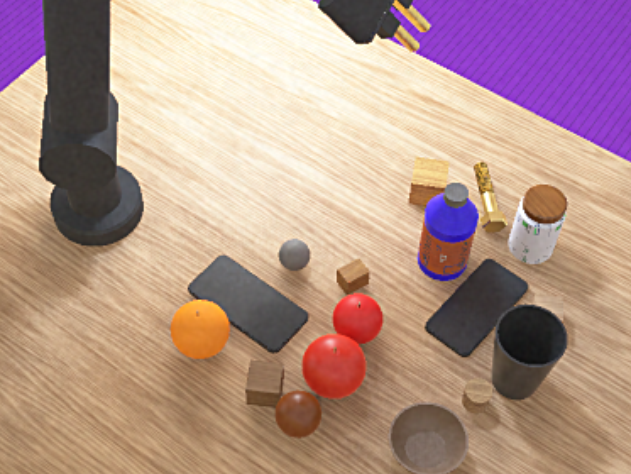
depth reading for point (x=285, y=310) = 1.36 m
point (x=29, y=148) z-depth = 1.52 m
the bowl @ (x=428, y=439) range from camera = 1.27 m
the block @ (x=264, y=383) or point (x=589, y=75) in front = the block @ (x=264, y=383)
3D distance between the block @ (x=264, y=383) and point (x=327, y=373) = 0.08 m
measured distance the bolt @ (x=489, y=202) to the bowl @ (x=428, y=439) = 0.36 m
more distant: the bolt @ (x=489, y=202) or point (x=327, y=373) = the bolt @ (x=489, y=202)
